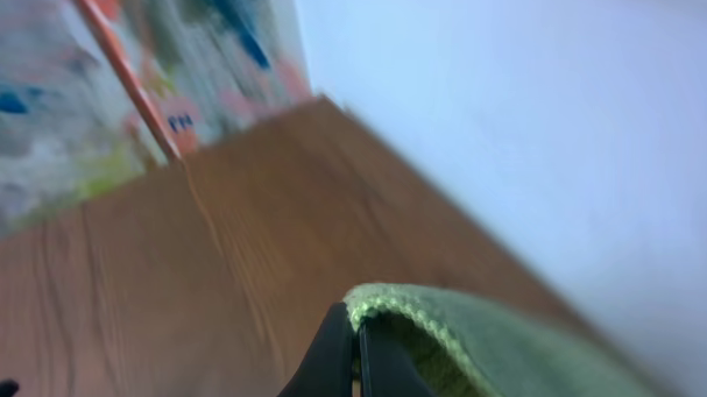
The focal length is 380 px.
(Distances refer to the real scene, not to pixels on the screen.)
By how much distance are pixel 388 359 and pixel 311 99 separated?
0.835m

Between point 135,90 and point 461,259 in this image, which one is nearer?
point 461,259

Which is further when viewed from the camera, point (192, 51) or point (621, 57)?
point (192, 51)

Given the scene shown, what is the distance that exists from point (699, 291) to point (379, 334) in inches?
17.36

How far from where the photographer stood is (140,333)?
52.5 cm

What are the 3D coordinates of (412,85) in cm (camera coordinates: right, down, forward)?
(9.9, -18.9, 63.0)

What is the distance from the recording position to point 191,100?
921 millimetres

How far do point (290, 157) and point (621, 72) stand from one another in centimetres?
53.7

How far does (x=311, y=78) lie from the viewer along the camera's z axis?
3.357 ft

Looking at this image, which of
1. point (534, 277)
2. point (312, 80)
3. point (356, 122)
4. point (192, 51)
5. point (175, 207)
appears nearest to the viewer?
point (534, 277)

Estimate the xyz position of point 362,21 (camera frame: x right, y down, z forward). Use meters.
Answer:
(0.017, -0.321, 0.678)

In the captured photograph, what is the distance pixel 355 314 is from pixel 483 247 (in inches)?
20.30

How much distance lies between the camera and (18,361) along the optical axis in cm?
51.8

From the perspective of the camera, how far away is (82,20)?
0.719m

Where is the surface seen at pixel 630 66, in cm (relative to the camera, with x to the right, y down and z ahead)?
(24.5, -11.6, 33.1)

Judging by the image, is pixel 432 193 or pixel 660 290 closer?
pixel 660 290

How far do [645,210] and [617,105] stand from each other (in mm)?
110

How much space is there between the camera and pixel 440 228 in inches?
23.29

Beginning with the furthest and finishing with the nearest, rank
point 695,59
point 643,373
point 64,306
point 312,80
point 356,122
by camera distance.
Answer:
point 312,80
point 356,122
point 64,306
point 643,373
point 695,59

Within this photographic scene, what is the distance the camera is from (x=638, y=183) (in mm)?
369

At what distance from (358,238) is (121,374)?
369 mm

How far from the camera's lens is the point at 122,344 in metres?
0.519

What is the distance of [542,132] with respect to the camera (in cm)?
44.3
